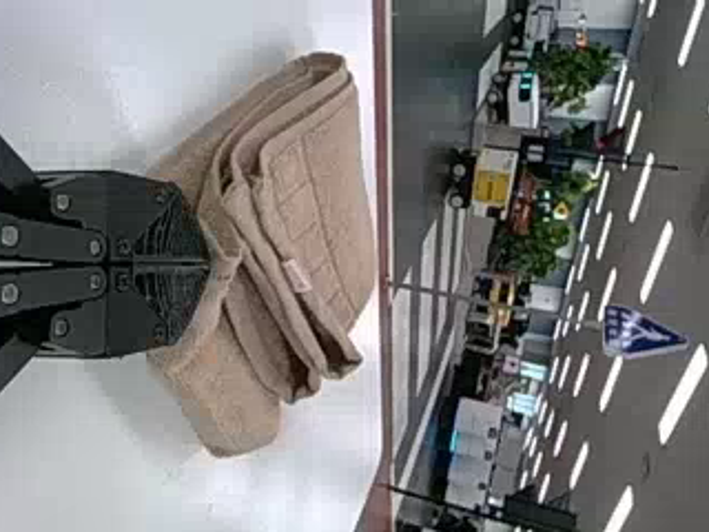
depth reading for the spot at column 672, row 180 = 6.30 m
the spot at column 419, row 236 depth from viewpoint = 4.53 m
estimated depth of the spot at column 617, row 448 = 5.90 m
nearest pick (the spot at column 707, row 96, the spot at column 685, row 400) = the spot at column 685, row 400
the spot at column 661, row 293 depth (from camera) = 5.87 m
distance camera to the spot at column 541, row 244 = 10.14 m
